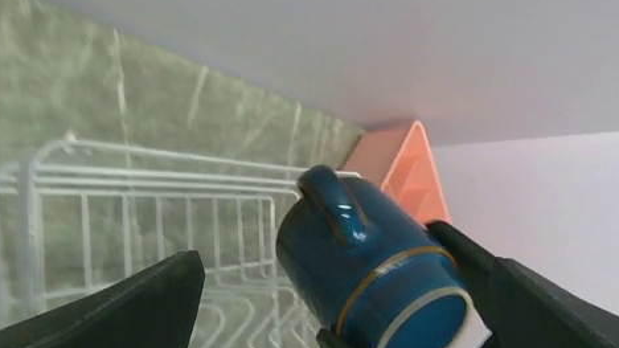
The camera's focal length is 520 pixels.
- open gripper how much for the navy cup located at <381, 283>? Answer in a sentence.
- The width across the navy cup located at <381, 283> works out to 5.9 cm.
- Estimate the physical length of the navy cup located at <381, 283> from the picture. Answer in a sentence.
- Along its longest axis, the navy cup located at <381, 283> measures 9.2 cm.
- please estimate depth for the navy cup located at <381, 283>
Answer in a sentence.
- Relative to the camera, the navy cup located at <381, 283> sits at a depth of 20.4 cm.
